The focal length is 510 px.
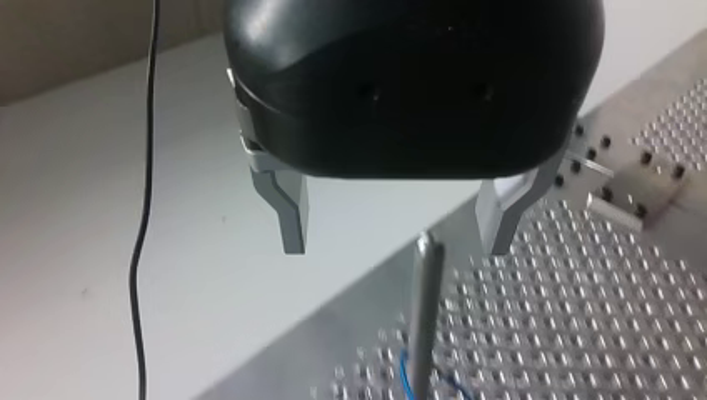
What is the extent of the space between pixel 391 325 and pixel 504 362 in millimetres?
78

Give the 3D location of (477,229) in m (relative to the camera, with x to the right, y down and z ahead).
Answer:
(0.100, 0.011, 0.426)

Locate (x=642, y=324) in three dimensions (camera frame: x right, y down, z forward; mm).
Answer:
(196, 75, 352)

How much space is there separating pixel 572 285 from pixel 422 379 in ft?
0.63

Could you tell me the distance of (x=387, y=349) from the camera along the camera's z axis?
13.41 inches

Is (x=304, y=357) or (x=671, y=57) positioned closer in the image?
(x=304, y=357)

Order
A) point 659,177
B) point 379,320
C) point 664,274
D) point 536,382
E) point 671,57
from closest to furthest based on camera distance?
point 536,382, point 379,320, point 664,274, point 659,177, point 671,57

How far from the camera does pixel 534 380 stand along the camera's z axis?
0.32 meters

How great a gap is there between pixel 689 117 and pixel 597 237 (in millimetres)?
242

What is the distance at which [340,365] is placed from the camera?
0.33 metres

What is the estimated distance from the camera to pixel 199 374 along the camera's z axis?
1.638 feet

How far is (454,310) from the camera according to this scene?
0.36 m

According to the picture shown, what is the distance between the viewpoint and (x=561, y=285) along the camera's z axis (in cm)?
37.9

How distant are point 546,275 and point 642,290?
0.07 metres

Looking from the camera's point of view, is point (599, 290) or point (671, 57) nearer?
point (599, 290)

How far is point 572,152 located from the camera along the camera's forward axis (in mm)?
505

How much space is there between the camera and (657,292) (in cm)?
37.4

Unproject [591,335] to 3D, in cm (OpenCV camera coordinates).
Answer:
(15.7, 8.2, 34.5)

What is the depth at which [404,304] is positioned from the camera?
36.9cm

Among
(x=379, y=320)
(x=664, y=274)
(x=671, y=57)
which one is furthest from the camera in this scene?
(x=671, y=57)

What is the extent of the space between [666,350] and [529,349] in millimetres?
89

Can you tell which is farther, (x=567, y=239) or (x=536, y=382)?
(x=567, y=239)

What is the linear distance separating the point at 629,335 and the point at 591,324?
25mm
